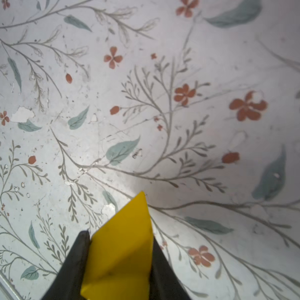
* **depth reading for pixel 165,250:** 13 centimeters
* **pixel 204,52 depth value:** 11 centimeters
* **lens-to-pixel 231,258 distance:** 12 centimeters
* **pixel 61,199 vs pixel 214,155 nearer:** Pixel 214,155
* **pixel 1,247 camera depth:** 18 centimeters
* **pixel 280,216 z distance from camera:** 12 centimeters
